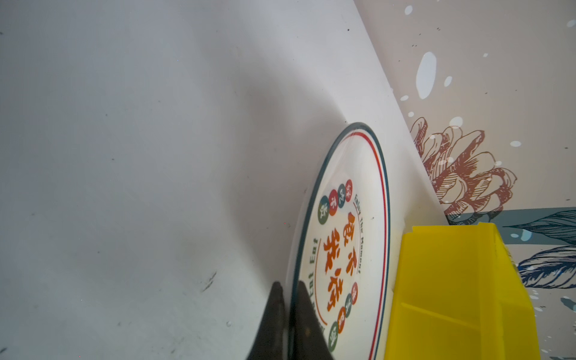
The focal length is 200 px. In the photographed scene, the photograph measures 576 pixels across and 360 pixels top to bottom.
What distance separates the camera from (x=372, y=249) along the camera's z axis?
216 mm

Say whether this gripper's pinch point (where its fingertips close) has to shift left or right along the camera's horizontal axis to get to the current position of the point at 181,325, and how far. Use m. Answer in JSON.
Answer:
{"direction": "left", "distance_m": 0.061}

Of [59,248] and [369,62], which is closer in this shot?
[59,248]

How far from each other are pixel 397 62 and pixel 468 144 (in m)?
0.179

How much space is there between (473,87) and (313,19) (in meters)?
0.261

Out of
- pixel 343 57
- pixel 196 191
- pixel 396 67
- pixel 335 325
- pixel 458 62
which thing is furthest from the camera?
pixel 396 67

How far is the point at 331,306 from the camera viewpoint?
15.5 cm

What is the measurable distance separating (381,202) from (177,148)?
197mm

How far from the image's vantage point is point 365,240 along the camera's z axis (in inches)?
8.08

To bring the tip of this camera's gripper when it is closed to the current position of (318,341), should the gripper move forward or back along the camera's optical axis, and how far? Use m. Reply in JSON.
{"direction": "back", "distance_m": 0.032}

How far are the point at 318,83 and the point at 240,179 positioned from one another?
144mm

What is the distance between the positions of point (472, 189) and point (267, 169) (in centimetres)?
42.7

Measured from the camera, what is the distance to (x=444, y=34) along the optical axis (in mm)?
287

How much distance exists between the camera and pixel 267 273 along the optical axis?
0.157 metres

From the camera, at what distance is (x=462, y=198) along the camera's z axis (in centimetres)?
40.3

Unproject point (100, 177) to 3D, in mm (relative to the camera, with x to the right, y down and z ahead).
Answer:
(-97, 1, 106)

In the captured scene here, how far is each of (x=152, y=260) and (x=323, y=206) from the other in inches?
4.16

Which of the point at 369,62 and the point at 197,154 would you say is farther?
the point at 369,62

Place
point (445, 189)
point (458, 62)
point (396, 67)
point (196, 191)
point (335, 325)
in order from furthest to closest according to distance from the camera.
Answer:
point (445, 189) > point (396, 67) > point (458, 62) > point (335, 325) > point (196, 191)

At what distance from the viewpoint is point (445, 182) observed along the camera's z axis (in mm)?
403

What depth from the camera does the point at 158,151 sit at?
124 mm

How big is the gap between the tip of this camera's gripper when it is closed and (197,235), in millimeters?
69

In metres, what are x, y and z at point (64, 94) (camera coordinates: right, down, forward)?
(-0.112, -0.038, 0.102)

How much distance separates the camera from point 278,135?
0.599 feet

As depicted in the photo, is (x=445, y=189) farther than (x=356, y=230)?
Yes

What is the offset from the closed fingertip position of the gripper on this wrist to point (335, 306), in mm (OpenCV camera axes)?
(39, 46, 67)

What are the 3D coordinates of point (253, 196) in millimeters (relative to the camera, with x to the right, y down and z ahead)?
(-26, 15, 159)
